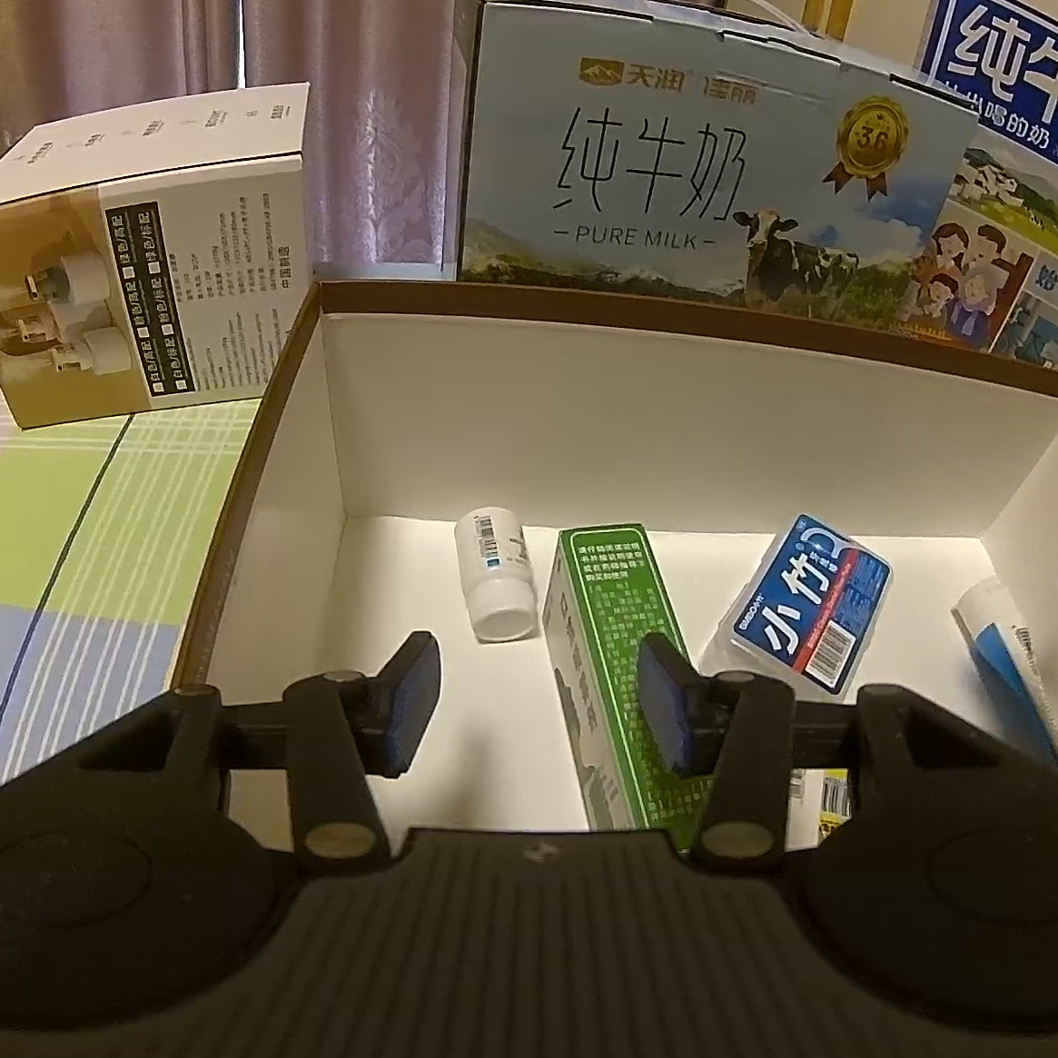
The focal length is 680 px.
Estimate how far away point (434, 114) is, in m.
1.108
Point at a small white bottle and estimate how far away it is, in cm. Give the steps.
Position in the image: (495, 571)
Edge pixels: (482, 508), (509, 640)
Span in pixels = √((509 - 482)² + (640 - 508)²) = 135 px
True span ≈ 5.2 cm
Distance = focal length · true span / span in pixels = 680 · 5.2 / 135 = 26.2 cm
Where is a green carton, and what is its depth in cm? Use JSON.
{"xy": [606, 592], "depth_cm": 20.9}
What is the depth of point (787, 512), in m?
0.293
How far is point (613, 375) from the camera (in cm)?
23.7
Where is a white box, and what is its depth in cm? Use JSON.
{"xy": [132, 260], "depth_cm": 25.3}
